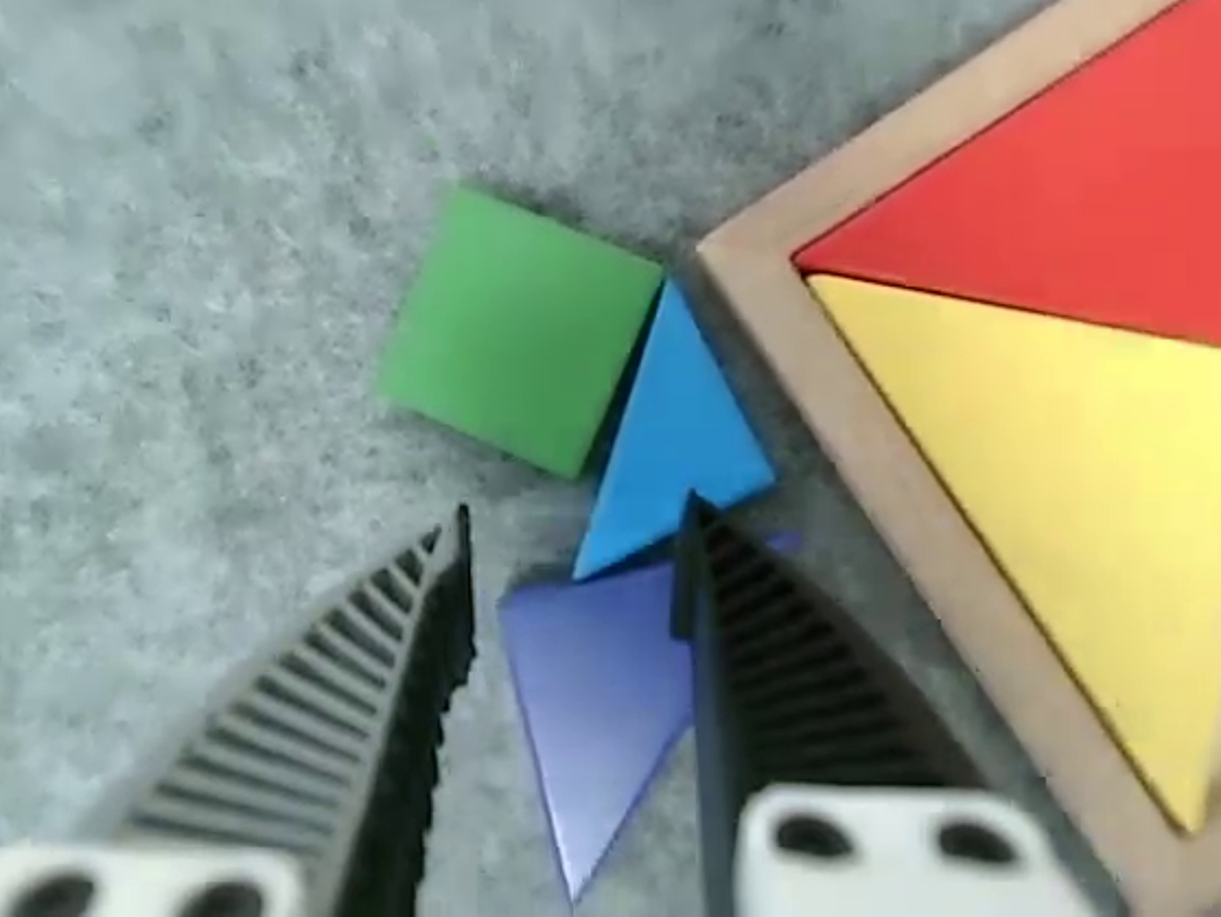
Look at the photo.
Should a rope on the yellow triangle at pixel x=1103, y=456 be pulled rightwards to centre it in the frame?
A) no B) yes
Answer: A)
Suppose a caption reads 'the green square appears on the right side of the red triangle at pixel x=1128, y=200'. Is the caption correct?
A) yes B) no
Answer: B)
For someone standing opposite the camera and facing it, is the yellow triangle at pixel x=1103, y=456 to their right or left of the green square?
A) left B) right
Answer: A)
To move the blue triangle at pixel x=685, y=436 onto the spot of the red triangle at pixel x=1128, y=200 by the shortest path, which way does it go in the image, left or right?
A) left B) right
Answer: B)
